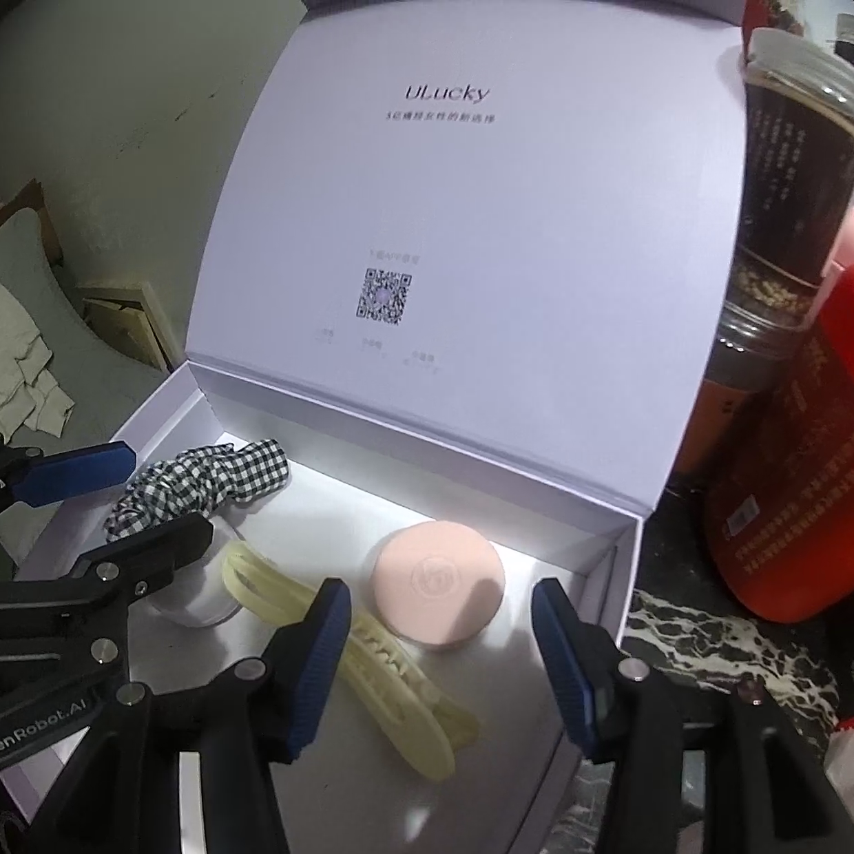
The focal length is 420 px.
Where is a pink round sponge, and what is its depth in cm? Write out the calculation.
Pixel: (437, 579)
Endpoints: (374, 595), (503, 572)
Apparent size = √((503 - 374)² + (595 - 572)²) = 131 px
True size ≈ 4.9 cm
Depth = focal length · true size / apparent size = 420 · 4.9 / 131 = 15.7 cm
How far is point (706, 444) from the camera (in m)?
0.172
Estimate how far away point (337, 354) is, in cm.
15.2
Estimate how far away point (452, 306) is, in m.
0.134
